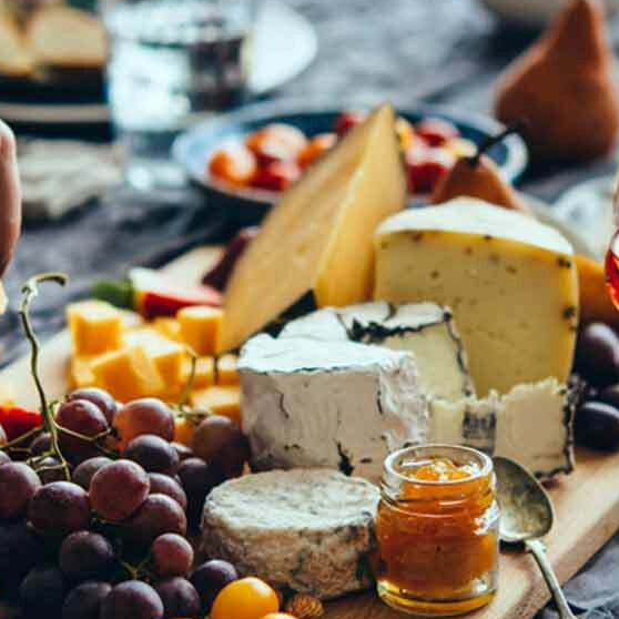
Query: the hard cheese wedge at x=318, y=231, width
Options: 91 millimetres | 50 millimetres
Result: 50 millimetres
Query: If you measured from the camera, would the metal spoon at x=528, y=534 or the drinking glass of water at x=175, y=38 be closer?
Options: the drinking glass of water | the metal spoon
Result: the metal spoon
